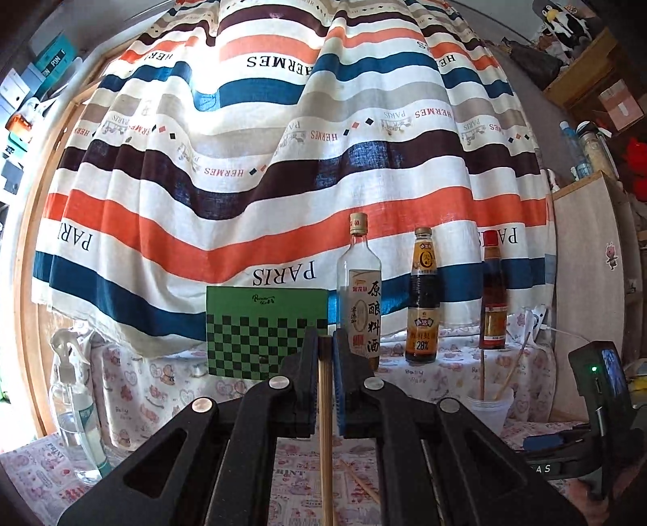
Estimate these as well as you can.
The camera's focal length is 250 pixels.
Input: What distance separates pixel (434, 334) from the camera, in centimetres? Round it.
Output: 40
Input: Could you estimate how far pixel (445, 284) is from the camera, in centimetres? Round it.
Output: 41
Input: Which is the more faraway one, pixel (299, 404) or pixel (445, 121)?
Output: pixel (445, 121)
